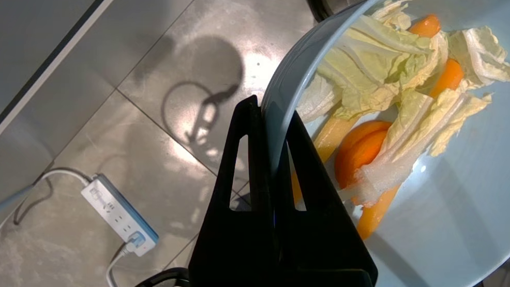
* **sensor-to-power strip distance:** 0.769 m
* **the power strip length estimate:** 0.209 m
